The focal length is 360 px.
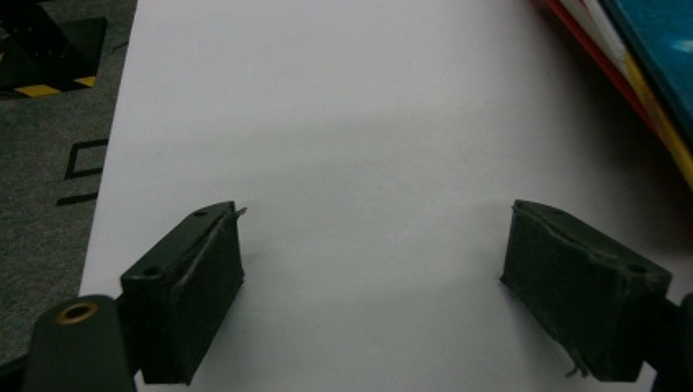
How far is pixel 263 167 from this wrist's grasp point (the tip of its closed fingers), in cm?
4.4

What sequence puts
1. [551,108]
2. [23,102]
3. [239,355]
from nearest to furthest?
1. [239,355]
2. [551,108]
3. [23,102]

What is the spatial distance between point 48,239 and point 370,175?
0.972 meters

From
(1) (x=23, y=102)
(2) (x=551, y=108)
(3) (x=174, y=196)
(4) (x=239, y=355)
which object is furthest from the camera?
(1) (x=23, y=102)

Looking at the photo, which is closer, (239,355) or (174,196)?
(239,355)

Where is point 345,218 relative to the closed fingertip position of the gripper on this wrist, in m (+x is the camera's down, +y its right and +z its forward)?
(0.000, -0.010, 0.001)

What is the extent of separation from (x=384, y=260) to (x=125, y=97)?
122 millimetres

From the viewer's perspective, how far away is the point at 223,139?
130 mm

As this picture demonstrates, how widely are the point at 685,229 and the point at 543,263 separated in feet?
0.245

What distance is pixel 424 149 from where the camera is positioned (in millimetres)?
128

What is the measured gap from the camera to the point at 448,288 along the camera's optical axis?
103 mm

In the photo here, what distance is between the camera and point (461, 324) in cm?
9.8

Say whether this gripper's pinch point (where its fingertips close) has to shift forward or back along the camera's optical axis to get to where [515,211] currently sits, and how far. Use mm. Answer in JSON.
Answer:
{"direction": "back", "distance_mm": 29}

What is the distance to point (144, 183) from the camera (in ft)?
0.397

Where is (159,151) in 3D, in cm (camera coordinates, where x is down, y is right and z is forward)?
(-1.6, -6.8, 12.8)

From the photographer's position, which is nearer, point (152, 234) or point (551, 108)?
point (152, 234)

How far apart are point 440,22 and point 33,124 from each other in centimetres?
120.9

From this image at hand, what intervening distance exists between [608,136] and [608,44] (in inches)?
1.31

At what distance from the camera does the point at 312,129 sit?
0.133 metres

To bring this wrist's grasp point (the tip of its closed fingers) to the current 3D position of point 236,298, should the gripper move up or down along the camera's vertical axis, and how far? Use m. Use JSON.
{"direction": "down", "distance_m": 0.022}

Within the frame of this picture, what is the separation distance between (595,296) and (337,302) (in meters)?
0.062

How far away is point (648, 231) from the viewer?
0.368 feet

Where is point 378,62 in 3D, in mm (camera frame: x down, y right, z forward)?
(-57, 14, 152)

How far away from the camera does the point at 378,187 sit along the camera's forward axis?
12.0cm

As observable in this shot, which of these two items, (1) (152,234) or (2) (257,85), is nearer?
(1) (152,234)

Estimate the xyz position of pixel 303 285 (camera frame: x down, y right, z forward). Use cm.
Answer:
(2.6, -1.3, 10.3)

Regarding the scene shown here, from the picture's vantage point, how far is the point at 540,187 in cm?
12.0
